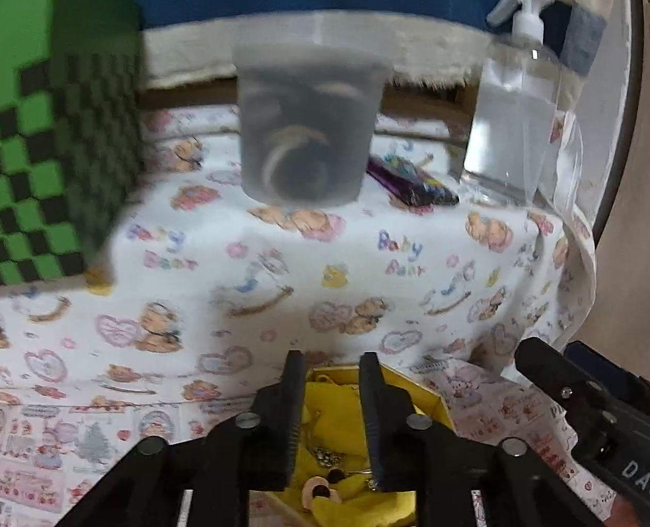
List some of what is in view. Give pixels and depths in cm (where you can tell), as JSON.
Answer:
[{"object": "clear pump bottle", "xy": [517, 104]}, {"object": "frosted plastic tub", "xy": [308, 120], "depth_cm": 15.0}, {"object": "green checkered box", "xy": [14, 151]}]

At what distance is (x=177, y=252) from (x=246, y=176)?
6.2cm

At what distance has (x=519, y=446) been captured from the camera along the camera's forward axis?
0.192 feet

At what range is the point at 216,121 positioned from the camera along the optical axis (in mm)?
214

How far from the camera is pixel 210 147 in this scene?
22.0 centimetres

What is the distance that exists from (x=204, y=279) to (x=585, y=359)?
0.786 ft

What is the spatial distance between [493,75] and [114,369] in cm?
35.3

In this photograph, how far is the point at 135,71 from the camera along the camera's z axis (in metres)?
0.156

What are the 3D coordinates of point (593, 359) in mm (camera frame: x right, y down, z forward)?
(178, 61, 147)

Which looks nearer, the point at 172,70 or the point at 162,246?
the point at 162,246

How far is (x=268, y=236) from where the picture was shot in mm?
157

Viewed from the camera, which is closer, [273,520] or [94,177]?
[94,177]

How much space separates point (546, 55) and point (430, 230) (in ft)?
0.629

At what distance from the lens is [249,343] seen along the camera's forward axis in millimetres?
190

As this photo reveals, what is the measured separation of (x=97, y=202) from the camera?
121 mm

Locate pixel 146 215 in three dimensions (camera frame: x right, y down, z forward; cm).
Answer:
(-9.6, -2.7, 15.2)

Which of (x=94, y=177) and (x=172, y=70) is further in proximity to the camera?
(x=172, y=70)

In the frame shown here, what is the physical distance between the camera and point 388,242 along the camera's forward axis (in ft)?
0.574
